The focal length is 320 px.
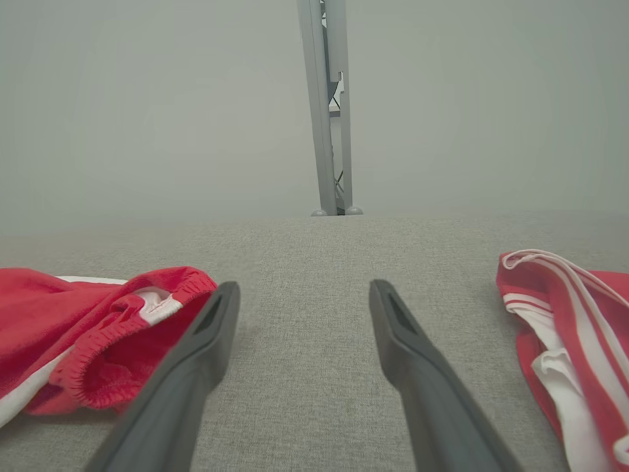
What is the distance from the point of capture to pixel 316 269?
0.303m

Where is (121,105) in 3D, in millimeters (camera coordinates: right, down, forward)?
(-393, -266, 653)

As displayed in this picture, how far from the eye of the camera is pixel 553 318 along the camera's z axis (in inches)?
7.80

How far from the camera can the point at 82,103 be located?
65.5cm

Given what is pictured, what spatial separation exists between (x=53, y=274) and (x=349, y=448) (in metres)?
0.374

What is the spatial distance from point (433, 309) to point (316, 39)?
1.742ft

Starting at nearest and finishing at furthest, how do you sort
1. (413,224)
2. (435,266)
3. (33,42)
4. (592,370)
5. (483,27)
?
1. (592,370)
2. (435,266)
3. (413,224)
4. (483,27)
5. (33,42)

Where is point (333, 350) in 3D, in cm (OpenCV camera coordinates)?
(1.3, 7.9, 21.7)

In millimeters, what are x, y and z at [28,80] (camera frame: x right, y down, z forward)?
(-588, -320, 639)

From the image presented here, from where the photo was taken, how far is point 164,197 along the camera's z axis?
29.20 inches

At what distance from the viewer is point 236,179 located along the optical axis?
2.327 ft

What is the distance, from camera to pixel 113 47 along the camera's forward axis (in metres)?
0.605

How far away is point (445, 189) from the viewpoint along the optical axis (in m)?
0.682

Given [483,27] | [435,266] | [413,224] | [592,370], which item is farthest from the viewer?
[483,27]

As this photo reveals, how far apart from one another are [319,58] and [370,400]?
58.4cm

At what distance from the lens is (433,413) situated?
63 millimetres

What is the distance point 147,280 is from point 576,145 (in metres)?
0.741

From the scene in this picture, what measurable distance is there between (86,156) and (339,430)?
0.806m

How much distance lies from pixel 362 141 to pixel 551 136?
34.0 centimetres

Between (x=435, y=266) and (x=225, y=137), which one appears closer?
(x=435, y=266)

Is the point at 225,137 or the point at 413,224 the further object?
the point at 225,137

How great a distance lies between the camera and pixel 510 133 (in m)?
0.615

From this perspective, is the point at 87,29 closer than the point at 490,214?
No
